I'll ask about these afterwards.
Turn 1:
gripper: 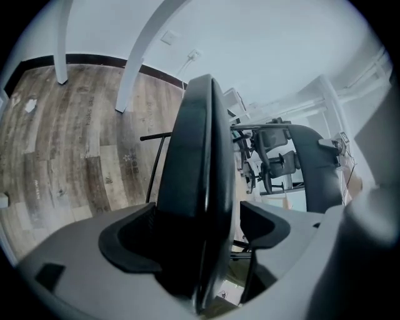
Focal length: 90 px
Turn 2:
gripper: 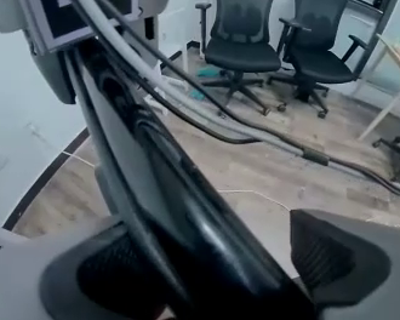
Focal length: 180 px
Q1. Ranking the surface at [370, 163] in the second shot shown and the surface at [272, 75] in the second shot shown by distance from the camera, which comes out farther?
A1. the surface at [272, 75] in the second shot shown

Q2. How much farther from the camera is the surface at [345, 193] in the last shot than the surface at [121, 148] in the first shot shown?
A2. 606 mm

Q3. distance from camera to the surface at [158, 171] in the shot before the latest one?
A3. approx. 569 mm

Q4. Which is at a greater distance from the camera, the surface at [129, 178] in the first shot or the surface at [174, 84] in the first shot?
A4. the surface at [174, 84] in the first shot

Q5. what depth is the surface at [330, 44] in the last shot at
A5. approx. 1146 mm

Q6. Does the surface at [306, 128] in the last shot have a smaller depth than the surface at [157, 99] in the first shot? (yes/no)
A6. no

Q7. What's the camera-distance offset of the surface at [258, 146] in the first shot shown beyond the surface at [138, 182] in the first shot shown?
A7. approx. 669 mm

